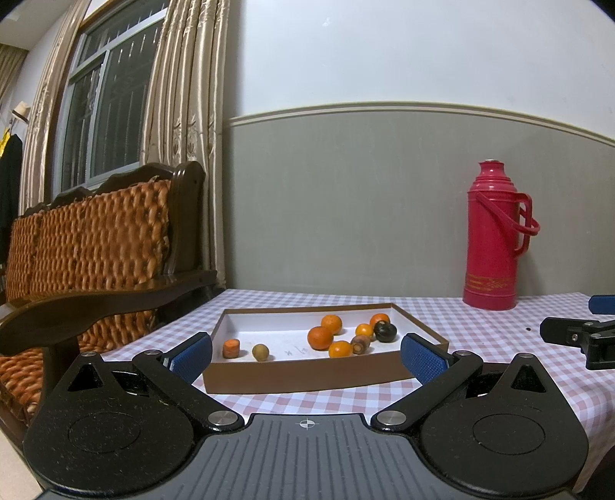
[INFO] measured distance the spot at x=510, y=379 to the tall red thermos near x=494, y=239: 64.1 cm.
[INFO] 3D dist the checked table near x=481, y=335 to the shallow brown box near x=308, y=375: 35.5 cm.
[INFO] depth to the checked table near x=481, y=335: 46.2 cm.
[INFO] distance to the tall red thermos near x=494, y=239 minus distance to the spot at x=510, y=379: 50.8 cm.
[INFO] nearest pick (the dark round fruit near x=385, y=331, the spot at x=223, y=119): The dark round fruit near x=385, y=331.
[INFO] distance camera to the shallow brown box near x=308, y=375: 32.9 cm.
